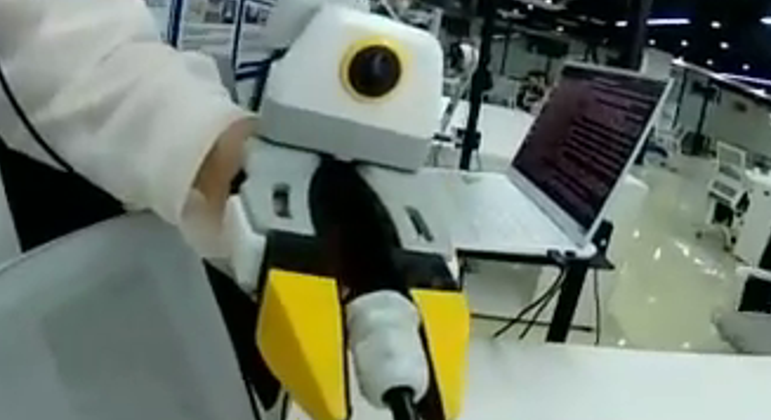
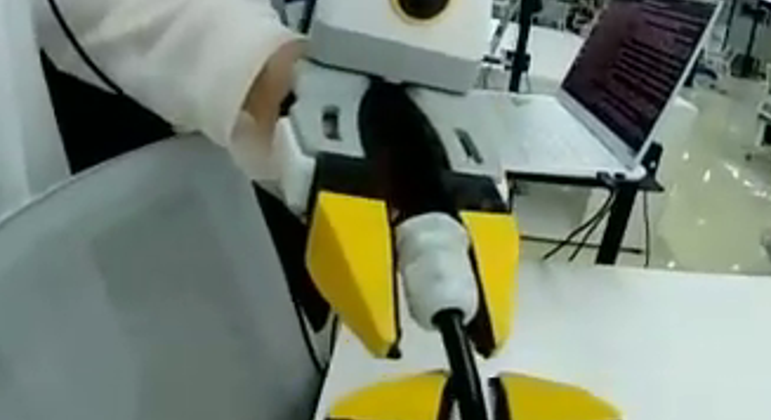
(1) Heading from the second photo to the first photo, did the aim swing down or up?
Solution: up
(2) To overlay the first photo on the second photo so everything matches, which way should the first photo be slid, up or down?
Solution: up
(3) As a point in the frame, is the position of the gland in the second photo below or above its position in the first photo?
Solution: above
